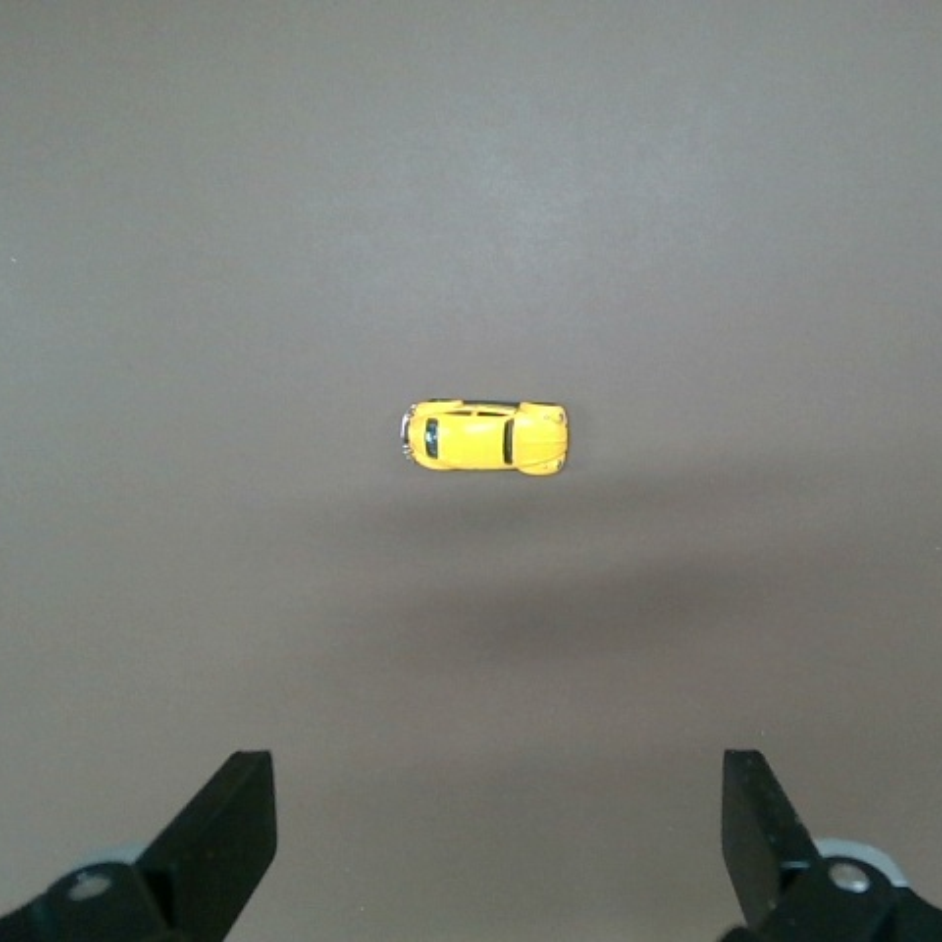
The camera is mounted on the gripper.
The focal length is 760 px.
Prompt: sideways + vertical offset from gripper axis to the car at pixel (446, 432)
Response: Left: 56 millimeters; up: 64 millimeters

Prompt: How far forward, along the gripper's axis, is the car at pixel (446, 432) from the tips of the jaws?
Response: 329 millimeters

